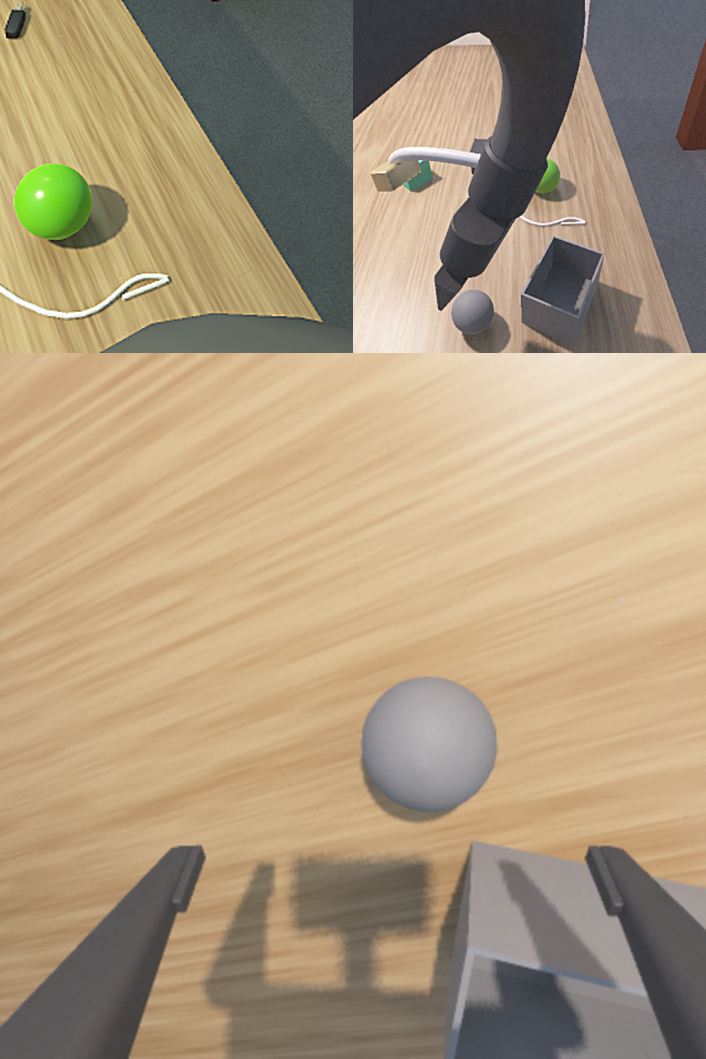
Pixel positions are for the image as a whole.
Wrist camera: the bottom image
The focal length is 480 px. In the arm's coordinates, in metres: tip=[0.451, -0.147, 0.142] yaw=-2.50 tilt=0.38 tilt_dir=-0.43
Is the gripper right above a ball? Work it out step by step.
Ball: pixel (429, 743)
Going straight down, the gripper lands at: (419, 764)
Error right in the image ≈ 0.003 m
Error up in the image ≈ 0.008 m
Image right, in the arm's axes = (cos(yaw), sin(yaw)) = (cos(-2.50), sin(-2.50)) = (-0.801, -0.598)
Image up, in the arm's axes = (-sin(yaw), cos(yaw)) = (0.598, -0.801)
Move = error right × image right + error up × image up = 0.003 × (-0.801, -0.598) + 0.008 × (0.598, -0.801) = (0.002, -0.008) m
Target = tip + move = (0.451, -0.147) + (0.002, -0.008) = (0.453, -0.155) m
Distance to move = √(0.002² + (-0.008)²) = 0.008 m
Lined up (within 0.02 m)? 0.008 < 0.02, so yes
